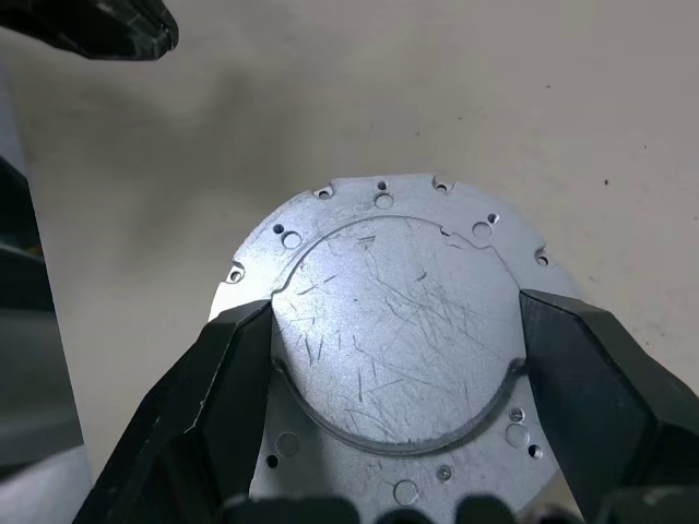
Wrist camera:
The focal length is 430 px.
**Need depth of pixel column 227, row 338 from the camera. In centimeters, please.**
7.6 centimeters

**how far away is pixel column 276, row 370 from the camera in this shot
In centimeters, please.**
9.6 centimeters

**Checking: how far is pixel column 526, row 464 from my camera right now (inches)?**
3.4 inches

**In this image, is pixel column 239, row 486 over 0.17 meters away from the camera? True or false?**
false

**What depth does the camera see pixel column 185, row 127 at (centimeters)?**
17.4 centimeters

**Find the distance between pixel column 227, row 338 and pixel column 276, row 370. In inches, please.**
0.9 inches

